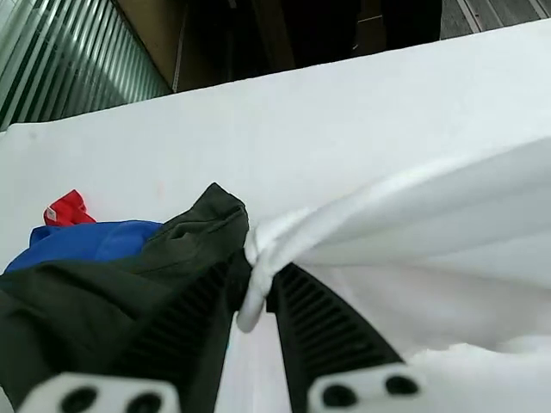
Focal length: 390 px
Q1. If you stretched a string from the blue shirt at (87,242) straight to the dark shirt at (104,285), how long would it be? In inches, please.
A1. Just about 4.9 inches.

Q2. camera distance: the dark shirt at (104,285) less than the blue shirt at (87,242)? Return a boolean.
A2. True

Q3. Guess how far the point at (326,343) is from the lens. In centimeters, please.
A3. That's 9.1 centimeters.

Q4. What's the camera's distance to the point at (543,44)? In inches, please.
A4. 18.6 inches from the camera.

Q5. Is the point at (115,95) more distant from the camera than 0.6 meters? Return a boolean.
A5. True

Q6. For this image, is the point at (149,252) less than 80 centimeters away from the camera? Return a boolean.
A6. True

